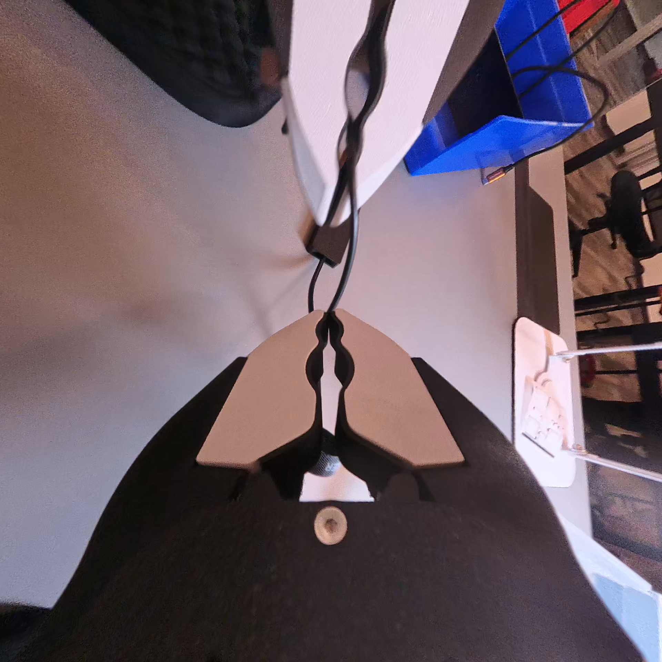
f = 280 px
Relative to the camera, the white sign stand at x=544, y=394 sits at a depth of 387 mm.
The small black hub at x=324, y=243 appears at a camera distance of 241 mm.
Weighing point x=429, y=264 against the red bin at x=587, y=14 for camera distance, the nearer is point x=429, y=264.
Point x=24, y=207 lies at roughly 152 mm from the camera.
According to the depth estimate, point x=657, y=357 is 1224 mm from the camera.
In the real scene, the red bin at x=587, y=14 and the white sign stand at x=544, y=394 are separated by 741 mm, point to point.
